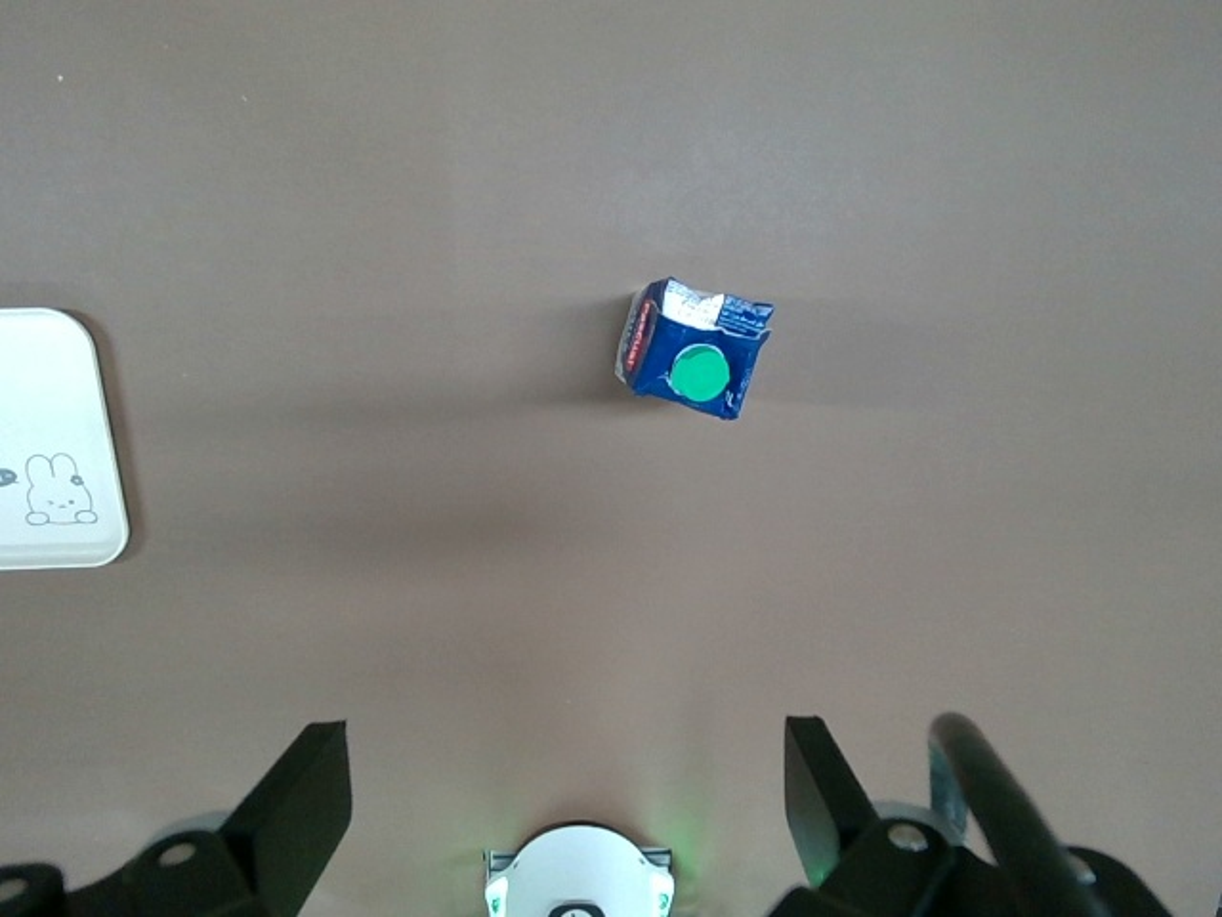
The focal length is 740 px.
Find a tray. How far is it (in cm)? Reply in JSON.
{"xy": [60, 440], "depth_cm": 61.3}
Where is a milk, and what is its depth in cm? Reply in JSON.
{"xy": [695, 356], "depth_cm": 42.0}
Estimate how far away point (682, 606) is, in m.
0.676
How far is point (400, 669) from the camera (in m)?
0.682
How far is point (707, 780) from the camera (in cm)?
72.2
